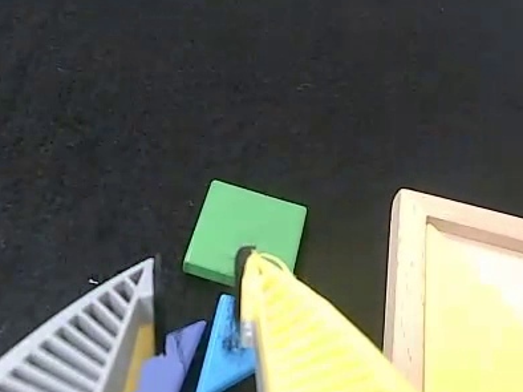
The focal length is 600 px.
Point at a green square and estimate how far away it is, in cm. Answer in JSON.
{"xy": [238, 217], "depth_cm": 20.2}
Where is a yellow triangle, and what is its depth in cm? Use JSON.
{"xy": [494, 384], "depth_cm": 18.4}
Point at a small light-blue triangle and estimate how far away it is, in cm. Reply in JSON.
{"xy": [228, 363], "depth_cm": 17.5}
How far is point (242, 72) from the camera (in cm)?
25.4
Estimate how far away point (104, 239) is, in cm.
20.3
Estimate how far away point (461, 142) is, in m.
0.24
